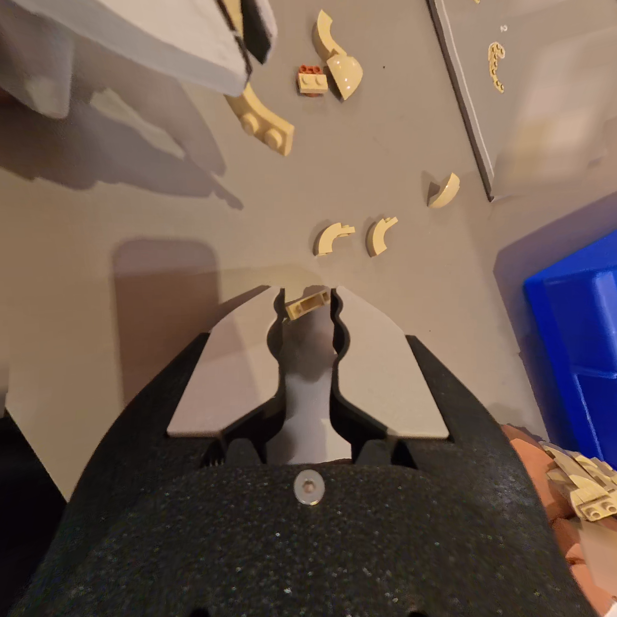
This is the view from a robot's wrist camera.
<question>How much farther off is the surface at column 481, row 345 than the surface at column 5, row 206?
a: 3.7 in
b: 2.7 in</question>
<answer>b</answer>
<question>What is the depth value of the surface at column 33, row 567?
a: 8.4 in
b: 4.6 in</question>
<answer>b</answer>
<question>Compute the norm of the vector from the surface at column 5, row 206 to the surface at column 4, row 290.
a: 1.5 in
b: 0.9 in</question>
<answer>a</answer>
